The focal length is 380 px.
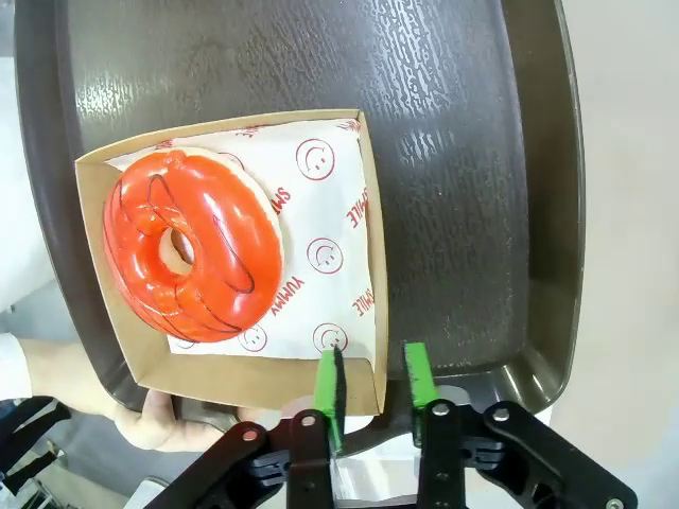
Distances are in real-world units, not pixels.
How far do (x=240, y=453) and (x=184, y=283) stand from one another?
0.08 meters

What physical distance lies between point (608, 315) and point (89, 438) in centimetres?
341.2

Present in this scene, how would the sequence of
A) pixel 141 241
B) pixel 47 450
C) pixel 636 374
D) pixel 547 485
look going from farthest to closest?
pixel 47 450, pixel 636 374, pixel 141 241, pixel 547 485

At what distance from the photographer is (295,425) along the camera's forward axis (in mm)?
101

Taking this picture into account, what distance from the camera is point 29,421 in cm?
220.9

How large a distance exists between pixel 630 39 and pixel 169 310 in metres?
0.48

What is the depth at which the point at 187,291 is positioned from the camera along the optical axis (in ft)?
0.50

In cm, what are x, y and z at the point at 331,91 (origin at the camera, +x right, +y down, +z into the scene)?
(-0.4, -9.0, 19.3)

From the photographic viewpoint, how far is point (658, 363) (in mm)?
388

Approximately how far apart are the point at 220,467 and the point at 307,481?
0.080ft

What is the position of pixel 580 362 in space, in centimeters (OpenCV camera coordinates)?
(30.9, 13.1, 41.1)

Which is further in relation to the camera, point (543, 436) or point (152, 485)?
point (152, 485)

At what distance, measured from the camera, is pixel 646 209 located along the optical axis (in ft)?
1.09

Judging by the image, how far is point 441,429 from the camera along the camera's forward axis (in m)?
0.10

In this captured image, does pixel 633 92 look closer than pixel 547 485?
No

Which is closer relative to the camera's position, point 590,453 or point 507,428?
point 507,428

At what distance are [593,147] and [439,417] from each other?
0.37 meters

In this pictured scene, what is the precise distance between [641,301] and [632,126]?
212 mm

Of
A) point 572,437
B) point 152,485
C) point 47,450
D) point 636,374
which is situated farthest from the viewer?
point 47,450

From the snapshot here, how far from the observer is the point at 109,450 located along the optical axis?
239.8 centimetres

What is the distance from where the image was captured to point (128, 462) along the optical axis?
2379mm

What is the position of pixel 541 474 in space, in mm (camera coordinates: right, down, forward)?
(52, 55, 78)

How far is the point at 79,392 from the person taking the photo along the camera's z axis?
33.0cm
